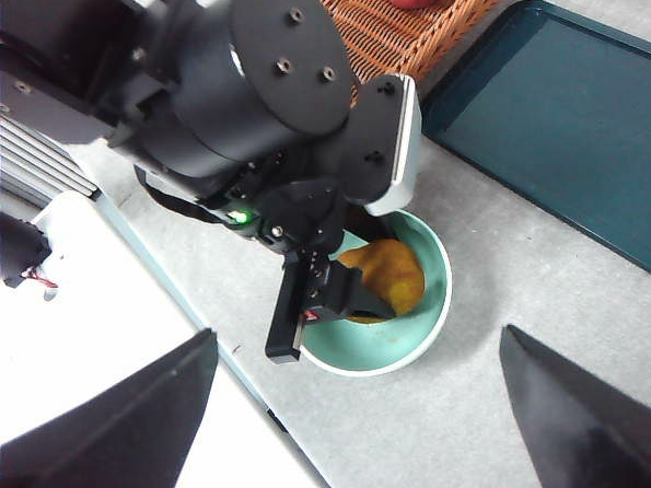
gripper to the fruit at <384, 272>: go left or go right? Pretty sure it's right.
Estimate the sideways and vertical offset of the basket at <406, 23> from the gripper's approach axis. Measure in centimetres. The in-plane displacement from the gripper axis to the basket at <406, 23> amounts to 4.7 centimetres to the right and 8.0 centimetres up.
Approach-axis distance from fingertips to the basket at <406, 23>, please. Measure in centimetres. Still 41.9 centimetres.
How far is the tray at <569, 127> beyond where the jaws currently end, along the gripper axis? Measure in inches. Approximately 11.4 inches.
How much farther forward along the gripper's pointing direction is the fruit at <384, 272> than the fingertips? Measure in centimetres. About 18.2 centimetres along the axis.
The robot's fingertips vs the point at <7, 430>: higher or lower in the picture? The robot's fingertips are higher in the picture.
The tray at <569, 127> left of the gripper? No.
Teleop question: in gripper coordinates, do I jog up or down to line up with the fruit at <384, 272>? For pointing at the fruit at <384, 272>, the required vertical shift in gripper coordinates is down.
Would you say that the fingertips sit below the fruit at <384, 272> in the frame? Yes.
